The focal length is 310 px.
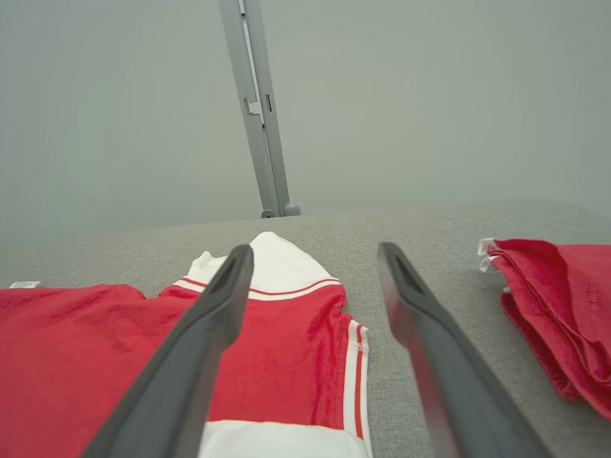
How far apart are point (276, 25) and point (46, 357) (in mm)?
630

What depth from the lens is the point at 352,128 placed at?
687mm

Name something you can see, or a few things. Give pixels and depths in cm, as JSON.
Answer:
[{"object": "garment", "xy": [88, 343], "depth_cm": 26.7}]

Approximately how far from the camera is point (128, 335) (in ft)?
0.878

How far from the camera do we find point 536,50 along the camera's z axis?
59.2cm

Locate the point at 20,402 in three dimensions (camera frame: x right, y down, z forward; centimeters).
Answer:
(-21.5, 13.1, 22.5)

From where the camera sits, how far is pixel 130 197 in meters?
0.782

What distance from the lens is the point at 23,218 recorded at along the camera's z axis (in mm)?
822

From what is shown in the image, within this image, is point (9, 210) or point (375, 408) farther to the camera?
point (9, 210)

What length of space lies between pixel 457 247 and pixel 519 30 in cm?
51.9

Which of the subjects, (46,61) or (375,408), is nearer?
(375,408)

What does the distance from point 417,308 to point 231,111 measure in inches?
26.69

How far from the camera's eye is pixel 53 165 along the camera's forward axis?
2.449 feet

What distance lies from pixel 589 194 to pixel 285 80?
755 mm

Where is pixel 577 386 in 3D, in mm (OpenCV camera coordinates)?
(146, 85, 164)

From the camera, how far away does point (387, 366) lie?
0.223 metres

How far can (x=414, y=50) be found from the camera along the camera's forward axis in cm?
60.6

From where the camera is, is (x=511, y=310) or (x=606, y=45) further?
(x=606, y=45)
